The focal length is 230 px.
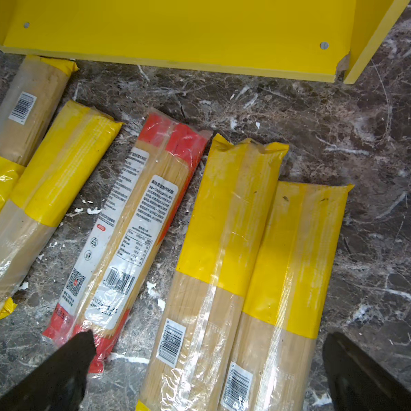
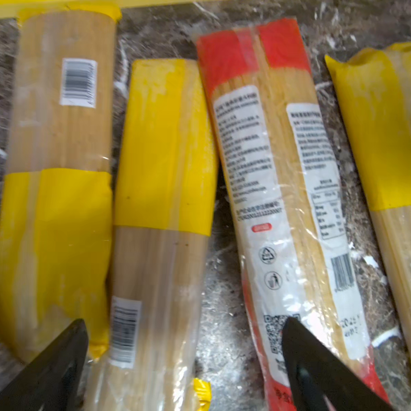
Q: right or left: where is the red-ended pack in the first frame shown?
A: left
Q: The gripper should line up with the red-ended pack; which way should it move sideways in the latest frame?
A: right
